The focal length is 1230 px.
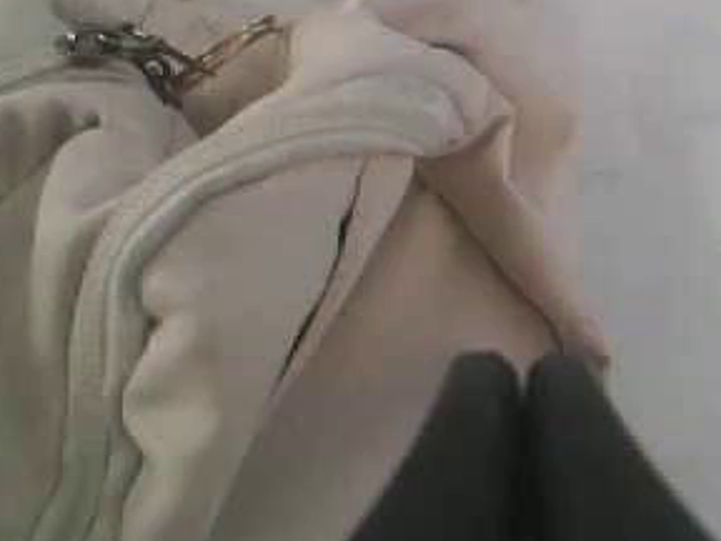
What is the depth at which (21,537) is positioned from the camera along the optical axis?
230 millimetres

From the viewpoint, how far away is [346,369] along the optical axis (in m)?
0.286

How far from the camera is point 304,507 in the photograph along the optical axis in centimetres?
26.7

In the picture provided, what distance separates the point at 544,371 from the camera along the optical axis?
0.114 meters

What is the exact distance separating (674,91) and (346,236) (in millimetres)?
194

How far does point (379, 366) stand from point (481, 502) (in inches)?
7.78

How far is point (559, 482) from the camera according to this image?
0.093 m

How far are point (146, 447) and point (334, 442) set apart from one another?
0.223 feet

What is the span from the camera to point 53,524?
0.733ft

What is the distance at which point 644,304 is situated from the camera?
33.1 centimetres

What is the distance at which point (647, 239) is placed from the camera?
0.349 m

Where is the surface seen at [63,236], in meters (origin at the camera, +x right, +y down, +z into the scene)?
(-0.051, -0.006, 0.222)

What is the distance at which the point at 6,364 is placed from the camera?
0.768 ft

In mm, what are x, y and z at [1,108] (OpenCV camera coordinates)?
(-67, -31, 239)

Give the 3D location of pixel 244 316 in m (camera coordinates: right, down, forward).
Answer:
(-0.020, 0.008, 0.222)

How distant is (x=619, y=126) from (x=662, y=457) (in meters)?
0.132

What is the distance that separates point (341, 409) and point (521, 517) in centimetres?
18.7
